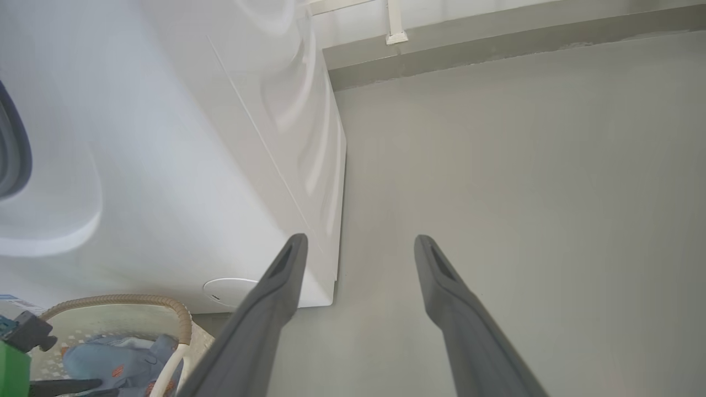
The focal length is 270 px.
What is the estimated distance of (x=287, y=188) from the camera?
28.1 cm

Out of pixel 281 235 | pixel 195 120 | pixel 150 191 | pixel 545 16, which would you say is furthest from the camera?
pixel 545 16

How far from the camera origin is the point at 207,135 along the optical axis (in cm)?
17.3

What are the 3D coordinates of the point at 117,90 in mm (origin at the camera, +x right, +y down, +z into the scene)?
(-135, -61, 148)

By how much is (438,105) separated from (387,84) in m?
0.185

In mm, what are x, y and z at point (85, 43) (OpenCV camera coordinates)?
(-138, -79, 129)

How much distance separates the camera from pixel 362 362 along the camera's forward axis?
34.0 centimetres

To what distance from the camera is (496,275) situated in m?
0.370

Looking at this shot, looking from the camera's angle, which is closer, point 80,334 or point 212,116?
point 212,116

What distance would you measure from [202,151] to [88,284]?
0.327 metres

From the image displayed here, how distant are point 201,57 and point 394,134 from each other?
501 mm

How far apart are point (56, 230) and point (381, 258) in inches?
15.86

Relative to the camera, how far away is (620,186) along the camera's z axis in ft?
1.350

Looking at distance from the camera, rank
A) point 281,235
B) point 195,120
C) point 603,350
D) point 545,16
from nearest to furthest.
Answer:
point 195,120 → point 281,235 → point 603,350 → point 545,16

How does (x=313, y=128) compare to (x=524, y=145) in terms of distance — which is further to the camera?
(x=524, y=145)

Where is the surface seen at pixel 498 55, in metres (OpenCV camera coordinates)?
(0.395, -0.389, 0.728)

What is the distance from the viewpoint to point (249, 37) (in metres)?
0.230

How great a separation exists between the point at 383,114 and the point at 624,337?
0.591m

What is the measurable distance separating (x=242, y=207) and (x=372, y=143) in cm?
44.8

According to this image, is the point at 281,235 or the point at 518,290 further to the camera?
the point at 518,290

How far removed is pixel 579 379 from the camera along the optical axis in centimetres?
27.8

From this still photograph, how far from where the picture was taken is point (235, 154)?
196 mm

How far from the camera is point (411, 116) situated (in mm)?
658
